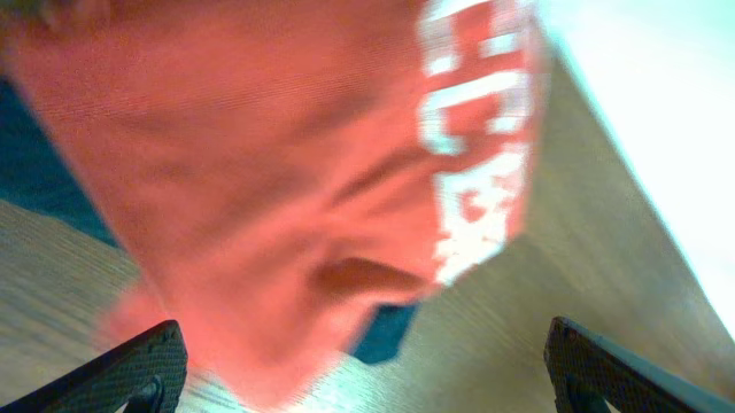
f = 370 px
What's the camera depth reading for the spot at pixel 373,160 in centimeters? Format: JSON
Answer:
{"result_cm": 15.4}
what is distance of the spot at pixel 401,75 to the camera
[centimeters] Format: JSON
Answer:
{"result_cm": 14.5}
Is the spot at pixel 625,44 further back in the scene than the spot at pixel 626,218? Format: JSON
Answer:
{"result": false}
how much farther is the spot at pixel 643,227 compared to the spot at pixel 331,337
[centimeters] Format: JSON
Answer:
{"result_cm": 28.4}
